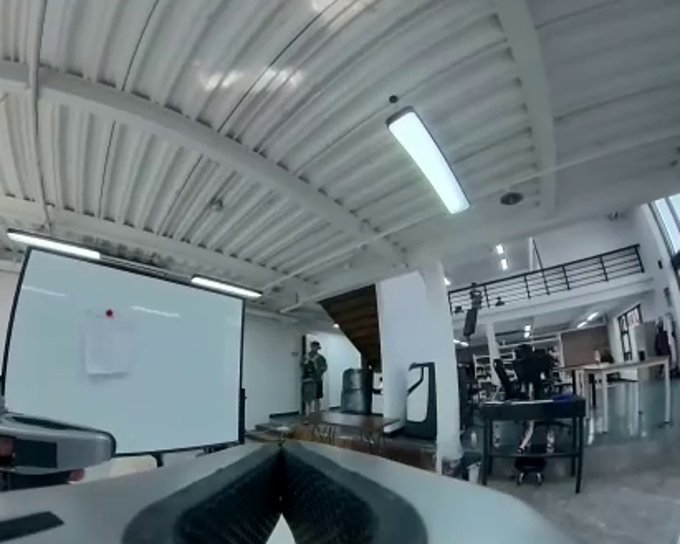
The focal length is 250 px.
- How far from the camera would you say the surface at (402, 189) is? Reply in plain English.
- Roughly 2.51 meters from the viewpoint.
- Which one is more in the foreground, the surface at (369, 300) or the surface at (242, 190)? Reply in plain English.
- The surface at (242, 190) is nearer.
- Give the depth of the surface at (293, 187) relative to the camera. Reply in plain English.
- Approximately 2.14 meters.
